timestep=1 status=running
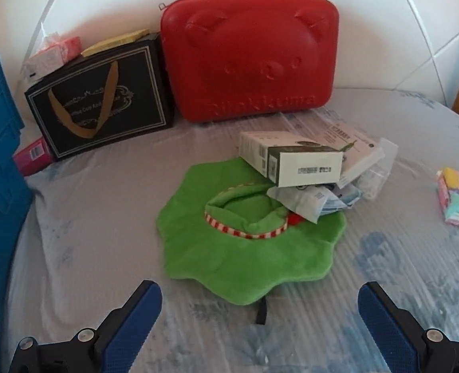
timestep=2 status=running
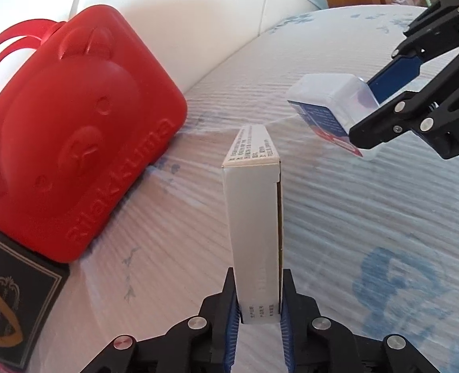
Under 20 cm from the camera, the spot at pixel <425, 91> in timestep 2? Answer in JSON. {"value": true}
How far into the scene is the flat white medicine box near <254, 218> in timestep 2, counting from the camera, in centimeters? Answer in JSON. {"value_cm": 7.5}
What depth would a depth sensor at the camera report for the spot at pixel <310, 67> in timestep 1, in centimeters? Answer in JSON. {"value_cm": 36.7}
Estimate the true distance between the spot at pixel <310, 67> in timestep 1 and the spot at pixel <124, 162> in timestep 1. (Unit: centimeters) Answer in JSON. {"value_cm": 35.4}
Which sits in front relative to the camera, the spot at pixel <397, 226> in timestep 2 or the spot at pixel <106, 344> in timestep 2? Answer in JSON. {"value": "spot at pixel <397, 226> in timestep 2"}
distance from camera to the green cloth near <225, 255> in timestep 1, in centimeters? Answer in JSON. {"value_cm": 22.6}
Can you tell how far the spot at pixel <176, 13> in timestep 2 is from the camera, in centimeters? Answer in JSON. {"value_cm": 39.1}
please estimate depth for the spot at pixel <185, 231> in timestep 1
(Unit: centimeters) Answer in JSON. {"value_cm": 26.8}
